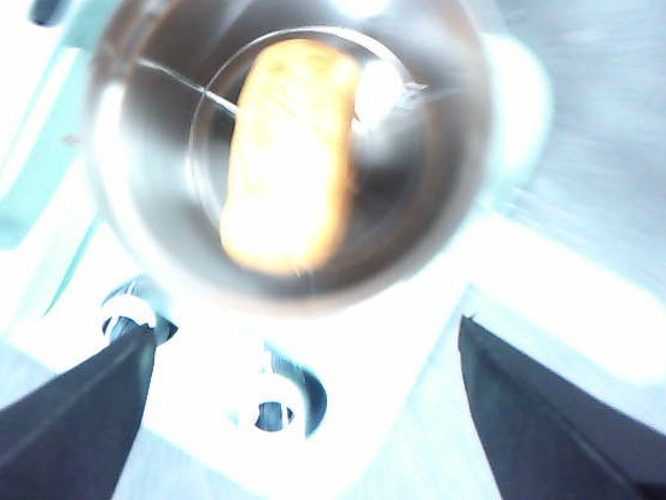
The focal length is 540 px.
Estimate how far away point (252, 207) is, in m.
0.209
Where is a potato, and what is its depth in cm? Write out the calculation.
Location: (287, 151)
Edges: (276, 273), (309, 40)
Size in pixels = sqrt((309 - 276)^2 + (273 - 40)^2) = 235 px
Physical size: about 9.1 cm
Distance = focal length * physical size / size in pixels = 540 * 9.1 / 235 = 20.9 cm
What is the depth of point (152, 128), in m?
0.231
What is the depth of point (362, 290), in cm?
19.8
